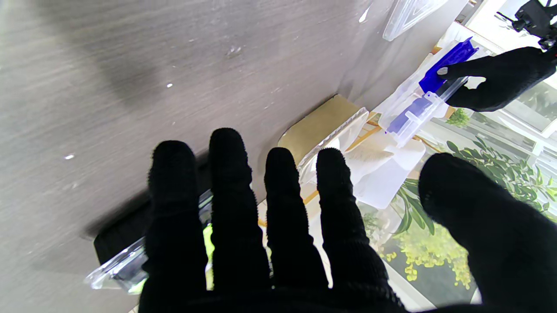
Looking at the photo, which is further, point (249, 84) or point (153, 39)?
point (249, 84)

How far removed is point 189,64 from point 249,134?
13.5 cm

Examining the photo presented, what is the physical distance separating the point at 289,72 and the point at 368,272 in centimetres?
20.3

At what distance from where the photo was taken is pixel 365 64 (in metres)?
0.42

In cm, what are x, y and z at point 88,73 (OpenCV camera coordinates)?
(-9.1, -3.8, 11.0)

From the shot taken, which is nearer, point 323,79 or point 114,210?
point 114,210

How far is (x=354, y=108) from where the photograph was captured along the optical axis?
15.13 inches

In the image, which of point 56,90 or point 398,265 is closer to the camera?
point 56,90

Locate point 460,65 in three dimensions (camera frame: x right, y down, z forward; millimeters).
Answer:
(252, -127, 337)

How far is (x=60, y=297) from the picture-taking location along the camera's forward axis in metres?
0.22

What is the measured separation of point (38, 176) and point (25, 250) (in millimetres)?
69

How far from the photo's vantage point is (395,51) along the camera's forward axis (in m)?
0.51

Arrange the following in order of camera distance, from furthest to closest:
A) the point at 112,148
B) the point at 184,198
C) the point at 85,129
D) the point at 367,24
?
the point at 367,24 → the point at 112,148 → the point at 85,129 → the point at 184,198

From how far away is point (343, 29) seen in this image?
26.9 cm

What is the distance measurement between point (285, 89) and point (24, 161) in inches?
8.40

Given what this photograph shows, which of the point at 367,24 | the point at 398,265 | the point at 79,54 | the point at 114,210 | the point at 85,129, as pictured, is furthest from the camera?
the point at 398,265

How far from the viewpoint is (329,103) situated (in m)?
0.39

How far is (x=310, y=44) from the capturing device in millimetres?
237

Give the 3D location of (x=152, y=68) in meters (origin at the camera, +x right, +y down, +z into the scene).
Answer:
(-0.074, -0.048, 0.133)

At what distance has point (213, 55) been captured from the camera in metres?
0.16

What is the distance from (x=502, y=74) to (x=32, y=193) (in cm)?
49.2

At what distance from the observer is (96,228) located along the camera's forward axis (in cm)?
19.1
